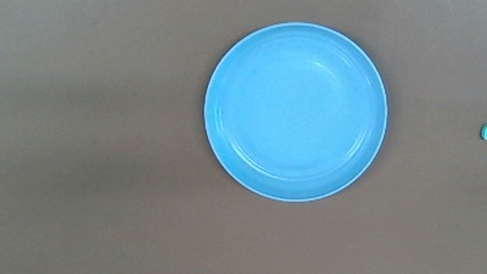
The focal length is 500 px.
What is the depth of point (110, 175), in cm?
58.0
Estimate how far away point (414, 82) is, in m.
0.559
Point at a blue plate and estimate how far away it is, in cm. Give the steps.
Location: (296, 98)
Endpoints: (204, 112), (386, 112)
Apparent span = 386 - 204 = 182 px
Real span ≈ 19.8 cm
Depth = focal length · real span / apparent span = 500 · 19.8 / 182 = 54.4 cm
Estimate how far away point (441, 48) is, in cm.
55.2
